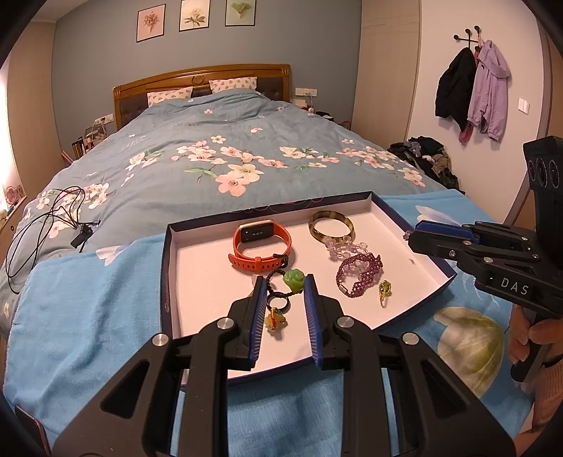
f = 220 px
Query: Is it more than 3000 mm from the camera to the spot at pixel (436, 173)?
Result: no
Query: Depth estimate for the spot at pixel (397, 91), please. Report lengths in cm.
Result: 156.4
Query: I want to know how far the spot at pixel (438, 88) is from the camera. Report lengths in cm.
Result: 106.9
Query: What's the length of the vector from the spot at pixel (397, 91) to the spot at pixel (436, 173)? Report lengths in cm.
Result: 96.3
